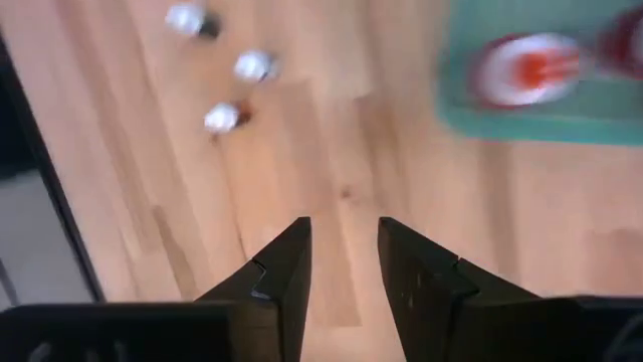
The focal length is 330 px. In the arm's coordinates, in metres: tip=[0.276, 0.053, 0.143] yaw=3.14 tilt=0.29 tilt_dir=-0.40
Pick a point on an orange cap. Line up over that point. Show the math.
Orange cap: at (527, 68)
Where the gripper would land: (386, 157)
Gap right in the image ≈ 0.059 m
Gap up in the image ≈ 0.056 m
Image right, in the arm's axes = (cos(yaw), sin(yaw)) = (cos(3.14), sin(3.14)) = (-1.000, 0.002)
Image up, in the arm's axes = (-sin(yaw), cos(yaw)) = (-0.002, -1.000)
Move = gap right * image right + gap up * image up = 0.059 * (-1.000, 0.002) + 0.056 * (-0.002, -1.000) = (-0.059, -0.056) m
Target = tip + move = (0.276, 0.053) + (-0.059, -0.056) = (0.217, -0.003) m
Distance to move = sqrt((-0.059)^2 + (-0.056)^2) = 0.081 m
Lined up before moving (within 0.02 m)? 0.081 >= 0.02, so no
